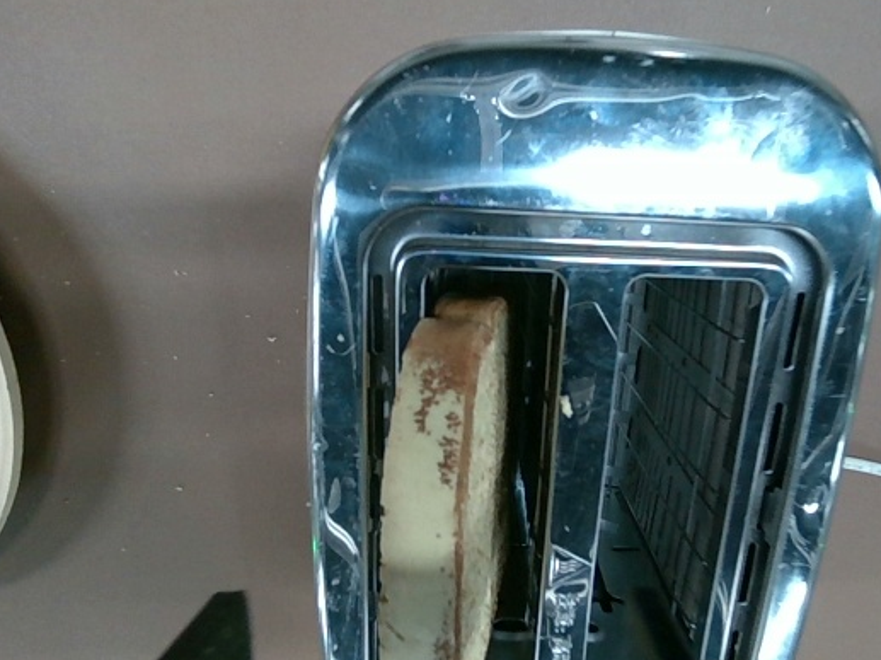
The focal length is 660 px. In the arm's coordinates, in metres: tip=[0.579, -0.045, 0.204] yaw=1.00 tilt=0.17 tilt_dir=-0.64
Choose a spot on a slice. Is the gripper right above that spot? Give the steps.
Slice: pixel (440, 543)
Where the gripper would land: (437, 602)
Gap right in the image ≈ 0.002 m
Gap up in the image ≈ 0.025 m
Image right, in the arm's axes = (cos(yaw), sin(yaw)) = (cos(1.00), sin(1.00)) = (0.540, 0.841)
Image up, in the arm's axes = (-sin(yaw), cos(yaw)) = (-0.841, 0.540)
Move = gap right * image right + gap up * image up = 0.002 * (0.540, 0.841) + 0.025 * (-0.841, 0.540) = (-0.020, 0.015) m
New position = tip + move = (0.579, -0.045) + (-0.020, 0.015) = (0.559, -0.030) m
Distance to move = sqrt((-0.020)^2 + 0.015^2) = 0.025 m
Lined up (within 0.02 m)? 0.025 >= 0.02, so no
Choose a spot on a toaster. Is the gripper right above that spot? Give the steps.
Toaster: pixel (665, 202)
Where the gripper would land: (437, 602)
Gap right in the image ≈ 0.058 m
Gap up in the image ≈ 0.095 m
Image right, in the arm's axes = (cos(yaw), sin(yaw)) = (cos(1.00), sin(1.00)) = (0.540, 0.841)
Image up, in the arm's axes = (-sin(yaw), cos(yaw)) = (-0.841, 0.540)
Move = gap right * image right + gap up * image up = 0.058 * (0.540, 0.841) + 0.095 * (-0.841, 0.540) = (-0.049, 0.100) m
New position = tip + move = (0.579, -0.045) + (-0.049, 0.100) = (0.530, 0.055) m
Distance to move = sqrt((-0.049)^2 + 0.100^2) = 0.111 m
Lined up (within 0.02 m)? 0.111 >= 0.02, so no
